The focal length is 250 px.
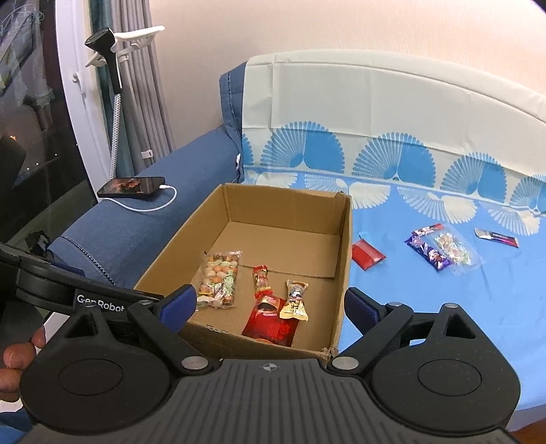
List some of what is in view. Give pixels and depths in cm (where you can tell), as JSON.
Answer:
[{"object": "clear candy bag", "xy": [456, 249]}, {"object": "red wrapper", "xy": [368, 255], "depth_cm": 51.8}, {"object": "purple packet", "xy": [426, 249], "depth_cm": 49.5}, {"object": "dark bar", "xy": [496, 237]}]

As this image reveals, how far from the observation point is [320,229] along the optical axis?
1.827ft

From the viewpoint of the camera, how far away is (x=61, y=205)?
1.076 m

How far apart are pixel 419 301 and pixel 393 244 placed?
6.75 inches

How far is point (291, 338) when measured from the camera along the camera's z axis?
358 millimetres

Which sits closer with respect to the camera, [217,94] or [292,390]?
[292,390]

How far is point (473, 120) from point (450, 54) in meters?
0.275

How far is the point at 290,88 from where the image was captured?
0.710 m

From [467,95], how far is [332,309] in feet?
2.463

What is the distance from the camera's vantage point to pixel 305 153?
791 millimetres

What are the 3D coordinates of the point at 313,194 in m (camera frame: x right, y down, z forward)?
(0.087, -0.070, 0.514)

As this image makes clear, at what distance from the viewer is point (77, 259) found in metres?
0.347

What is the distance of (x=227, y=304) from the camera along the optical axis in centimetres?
40.9

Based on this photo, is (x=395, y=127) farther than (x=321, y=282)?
Yes

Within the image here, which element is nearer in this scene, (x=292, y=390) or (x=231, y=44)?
(x=292, y=390)

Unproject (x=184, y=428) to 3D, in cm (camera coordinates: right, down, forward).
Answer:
(-1.6, 3.7, 3.5)

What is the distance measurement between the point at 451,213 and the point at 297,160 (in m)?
0.513

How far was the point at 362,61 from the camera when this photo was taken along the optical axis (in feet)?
2.003
